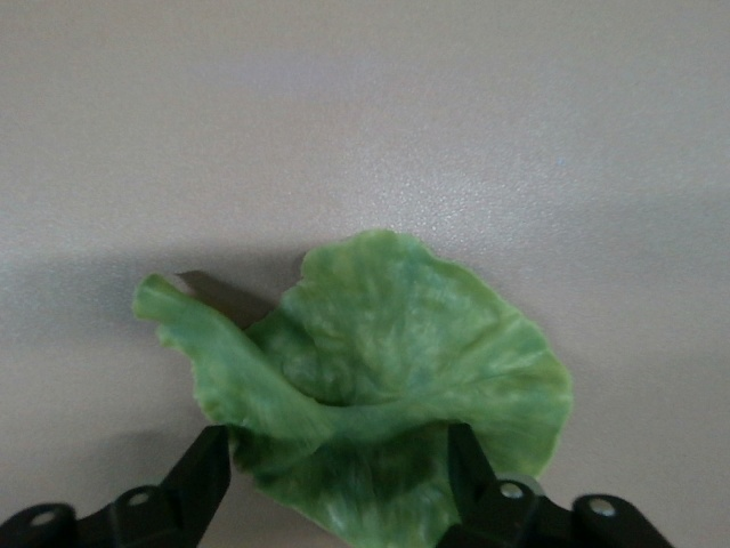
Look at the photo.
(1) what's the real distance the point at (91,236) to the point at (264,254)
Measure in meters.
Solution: 0.059 m
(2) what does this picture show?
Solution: a curled green leaf that looks like lettuce lies on a plain grey-beige surface between two black gripper fingers.
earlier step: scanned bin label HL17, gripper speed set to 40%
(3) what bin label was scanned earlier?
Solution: the bin label scanned was HL17.
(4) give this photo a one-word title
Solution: lettuce
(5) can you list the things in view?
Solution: a green lettuce leaf, two black gripper fingers and a plain greyish surface.
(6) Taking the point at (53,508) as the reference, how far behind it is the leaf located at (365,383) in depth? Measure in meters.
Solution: 0.044 m
